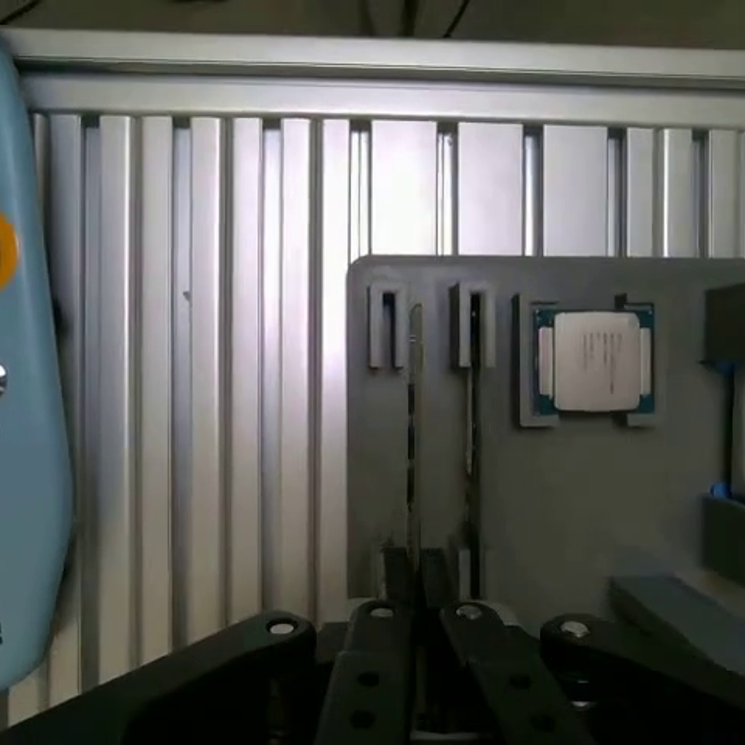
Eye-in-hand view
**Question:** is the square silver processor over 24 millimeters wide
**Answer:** yes

